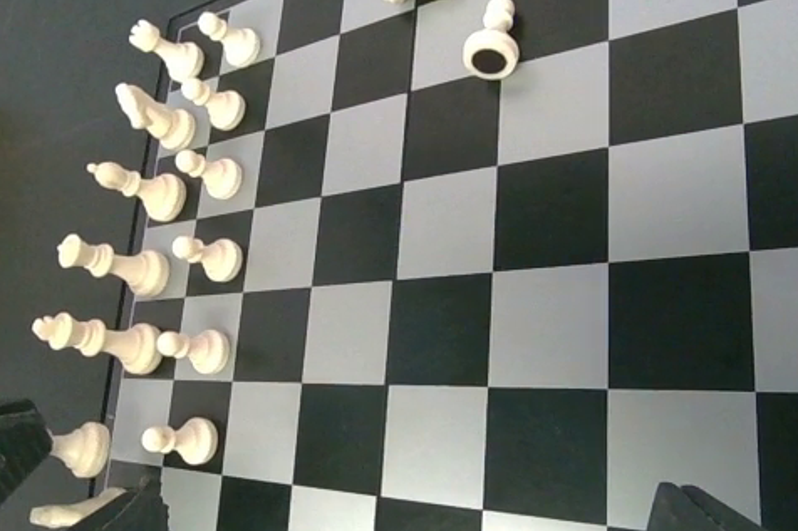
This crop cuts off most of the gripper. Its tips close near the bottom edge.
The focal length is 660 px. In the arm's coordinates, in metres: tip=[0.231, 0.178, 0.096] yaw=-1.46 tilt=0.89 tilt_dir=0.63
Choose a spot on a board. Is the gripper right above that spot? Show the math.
Board: pixel (582, 282)
Spot straight below the gripper: (570, 511)
Gap right in the picture ≈ 0.007 m
Gap up in the picture ≈ 0.056 m
Picture right, in the arm's axes = (cos(yaw), sin(yaw)) = (cos(-1.46), sin(-1.46)) = (0.111, -0.994)
Picture up, in the arm's axes = (-sin(yaw), cos(yaw)) = (0.994, 0.111)
Move = gap right * picture right + gap up * picture up = 0.007 * (0.111, -0.994) + 0.056 * (0.994, 0.111) = (0.056, -0.001) m
New position = tip + move = (0.231, 0.178) + (0.056, -0.001) = (0.287, 0.177) m
Distance to move = sqrt(0.056^2 + (-0.001)^2) = 0.056 m
Lined up (within 0.02 m)? 0.056 >= 0.02, so no
